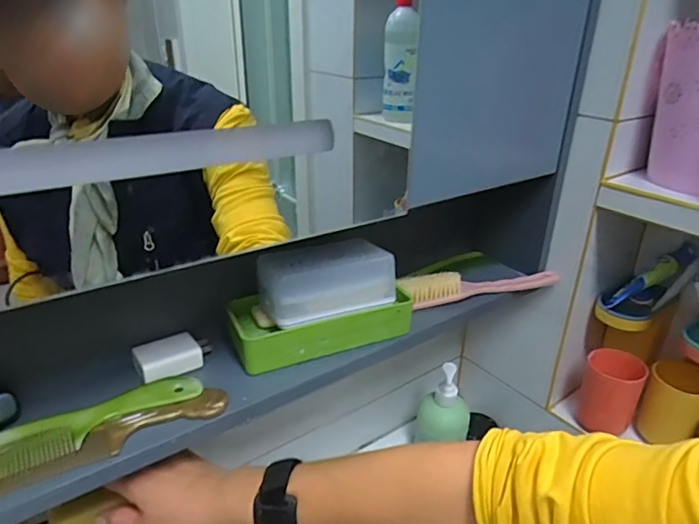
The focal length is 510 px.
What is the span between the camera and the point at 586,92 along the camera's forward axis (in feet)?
3.296

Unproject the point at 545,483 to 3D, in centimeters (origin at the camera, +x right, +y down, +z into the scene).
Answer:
(11.4, 12.9, 29.5)

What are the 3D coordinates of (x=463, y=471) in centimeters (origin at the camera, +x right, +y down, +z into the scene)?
(7.7, 14.2, 34.6)

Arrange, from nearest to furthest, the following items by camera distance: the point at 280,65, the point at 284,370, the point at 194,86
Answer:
the point at 284,370 → the point at 194,86 → the point at 280,65

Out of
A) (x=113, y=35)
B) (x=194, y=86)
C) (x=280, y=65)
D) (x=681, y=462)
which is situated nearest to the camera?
(x=681, y=462)

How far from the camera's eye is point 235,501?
1.328ft

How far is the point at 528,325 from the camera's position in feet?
2.387

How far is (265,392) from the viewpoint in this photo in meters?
0.449

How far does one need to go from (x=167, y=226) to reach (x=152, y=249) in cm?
3.8

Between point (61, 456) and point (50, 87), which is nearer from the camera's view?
point (61, 456)

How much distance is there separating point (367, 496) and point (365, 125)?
0.665m

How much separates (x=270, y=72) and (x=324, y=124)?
1.122 meters

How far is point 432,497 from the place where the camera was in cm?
34.4

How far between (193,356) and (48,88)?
1.237 feet

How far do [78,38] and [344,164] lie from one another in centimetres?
48.4

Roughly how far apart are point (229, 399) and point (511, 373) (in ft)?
1.518

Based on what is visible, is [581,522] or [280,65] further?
[280,65]

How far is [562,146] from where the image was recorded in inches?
22.87

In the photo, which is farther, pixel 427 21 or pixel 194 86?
pixel 194 86

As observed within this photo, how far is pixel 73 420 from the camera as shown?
15.54 inches

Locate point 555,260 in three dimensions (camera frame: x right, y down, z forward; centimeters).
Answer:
(28.3, -0.1, 69.8)

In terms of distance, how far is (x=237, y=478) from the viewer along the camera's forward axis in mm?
421

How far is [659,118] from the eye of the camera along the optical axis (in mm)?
554
